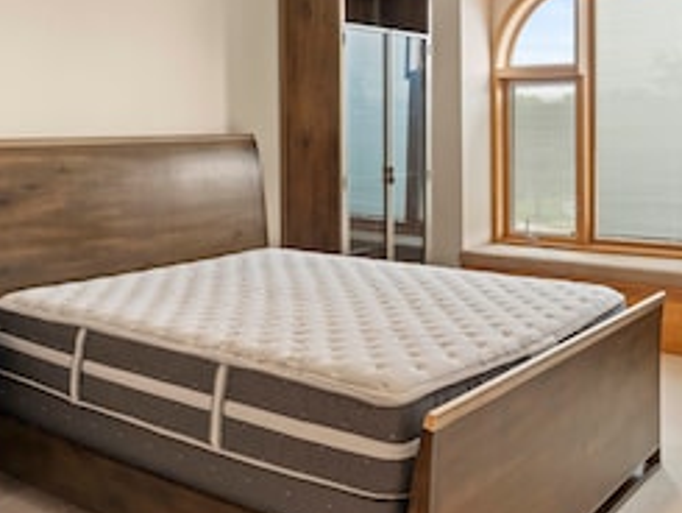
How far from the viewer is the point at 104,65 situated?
3920mm

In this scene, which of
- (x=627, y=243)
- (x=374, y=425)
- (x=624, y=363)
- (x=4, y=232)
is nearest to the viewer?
(x=374, y=425)

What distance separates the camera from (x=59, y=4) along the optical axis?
12.2 ft

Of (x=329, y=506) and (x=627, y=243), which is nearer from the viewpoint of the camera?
(x=329, y=506)

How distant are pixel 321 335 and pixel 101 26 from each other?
2149 millimetres

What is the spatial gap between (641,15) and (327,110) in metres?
2.20

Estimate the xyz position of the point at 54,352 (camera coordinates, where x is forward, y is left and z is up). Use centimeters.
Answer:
(300, 97, -31)

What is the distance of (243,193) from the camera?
442 centimetres

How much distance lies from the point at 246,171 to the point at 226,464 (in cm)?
229

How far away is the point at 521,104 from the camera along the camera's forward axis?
18.8ft

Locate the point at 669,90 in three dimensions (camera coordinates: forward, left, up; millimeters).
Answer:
(5008, -2095, 1053)

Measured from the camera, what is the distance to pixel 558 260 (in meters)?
5.14

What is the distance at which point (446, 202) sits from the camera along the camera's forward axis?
562 centimetres

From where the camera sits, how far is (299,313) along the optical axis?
2873 millimetres

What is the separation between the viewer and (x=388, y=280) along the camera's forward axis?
11.5ft

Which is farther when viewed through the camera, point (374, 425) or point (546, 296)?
point (546, 296)

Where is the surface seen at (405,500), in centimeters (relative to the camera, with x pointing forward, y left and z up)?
(203, -16, -56)

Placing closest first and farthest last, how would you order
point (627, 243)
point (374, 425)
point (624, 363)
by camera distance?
point (374, 425) < point (624, 363) < point (627, 243)

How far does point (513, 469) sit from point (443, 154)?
3590 millimetres

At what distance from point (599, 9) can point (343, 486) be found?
4.19 metres

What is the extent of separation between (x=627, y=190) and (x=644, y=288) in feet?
2.74

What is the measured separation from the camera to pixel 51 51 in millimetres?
3708

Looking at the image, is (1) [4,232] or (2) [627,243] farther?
(2) [627,243]
